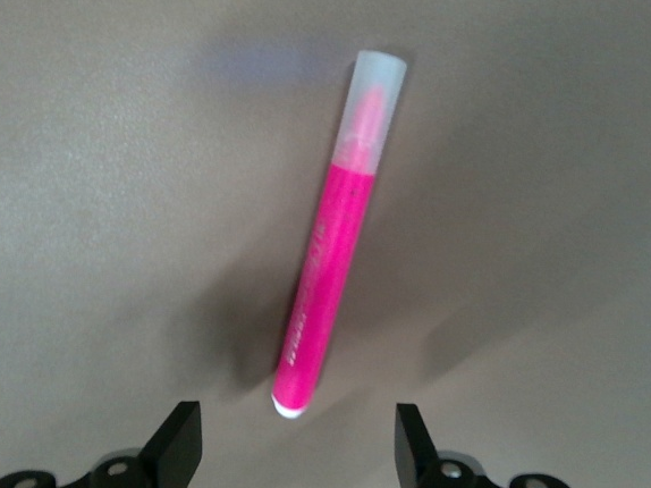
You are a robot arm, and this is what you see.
Align with the magenta pen at (379, 73): left or right?

Right.

What is the distance between the camera and the magenta pen at (379, 73)?

0.137 meters.

What's the vertical misalignment between the gripper heading and the magenta pen at (379, 73), seen in the wrist cam?

Up by 0.121 meters.

